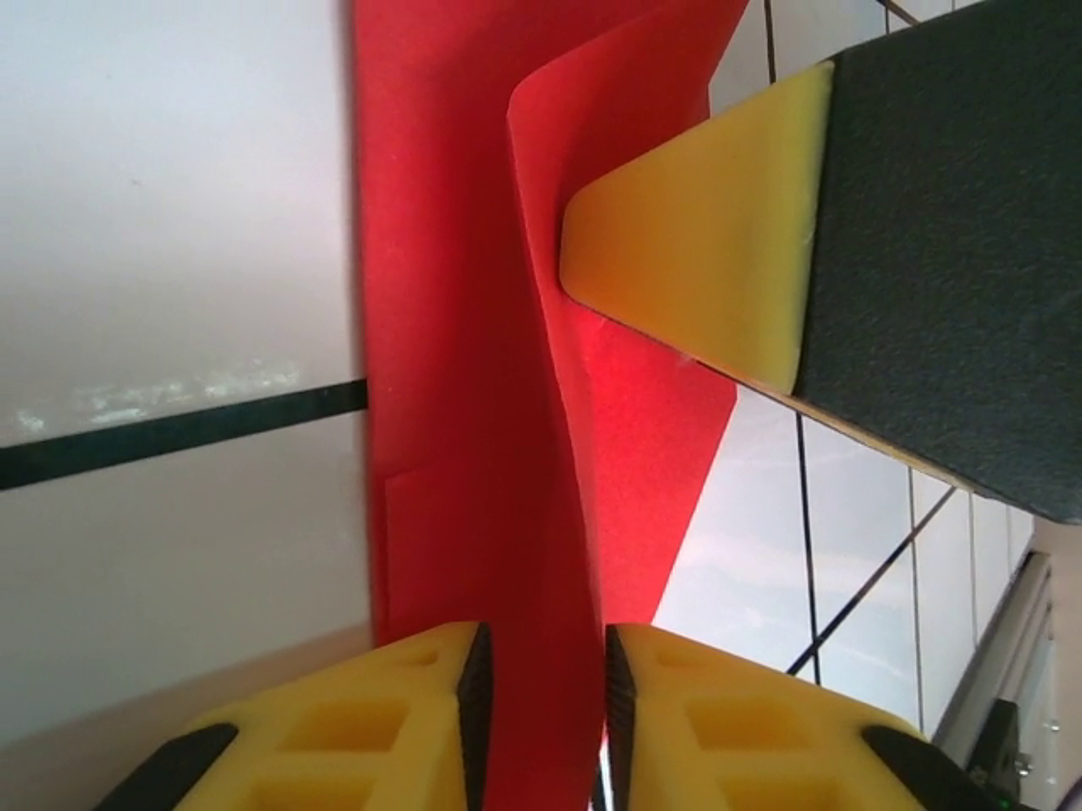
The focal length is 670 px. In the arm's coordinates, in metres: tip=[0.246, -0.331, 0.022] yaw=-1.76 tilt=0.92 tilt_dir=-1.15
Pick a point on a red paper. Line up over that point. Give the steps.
Red paper: pixel (543, 440)
Spot straight below the gripper: (528, 646)
Error right in the image ≈ 0.006 m
Error up in the image ≈ 0.030 m
Image right, in the arm's axes = (cos(yaw), sin(yaw)) = (cos(-1.76), sin(-1.76)) = (-0.188, -0.982)
Image up, in the arm's axes = (-sin(yaw), cos(yaw)) = (0.982, -0.188)
Move = error right × image right + error up × image up = 0.006 × (-0.188, -0.982) + 0.030 × (0.982, -0.188) = (0.028, -0.012) m
New position = tip + move = (0.246, -0.331) + (0.028, -0.012) = (0.274, -0.343) m
Length of the move = √(0.028² + (-0.012)²) = 0.030 m
Lined up already (within 0.02 m)? 0.030 ≥ 0.02, so no
